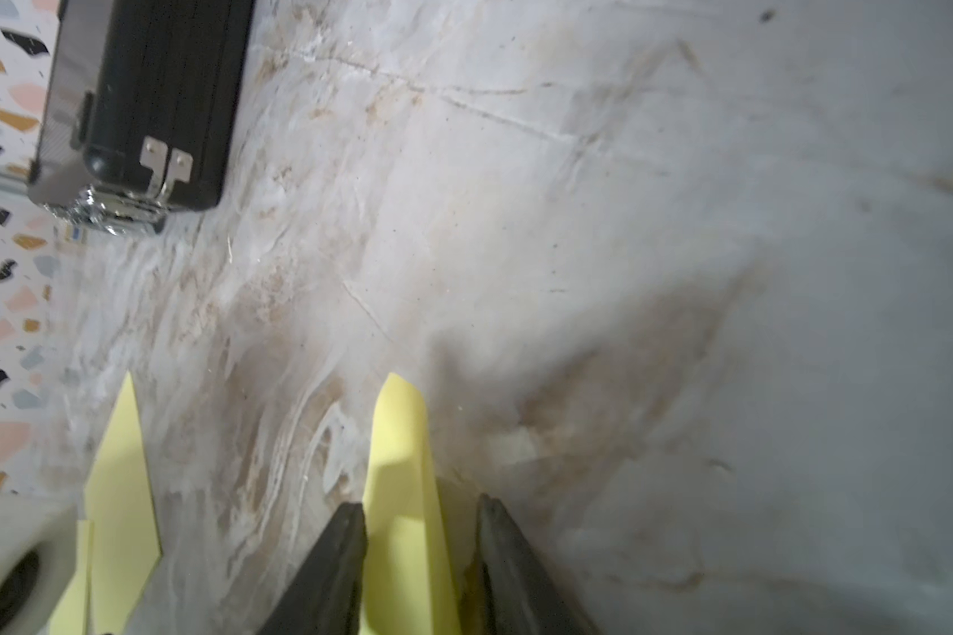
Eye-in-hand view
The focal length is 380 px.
Input: In this image, is the paper at pixel (x=119, y=505) less than 200 mm from the tips of the fingers?
Output: No
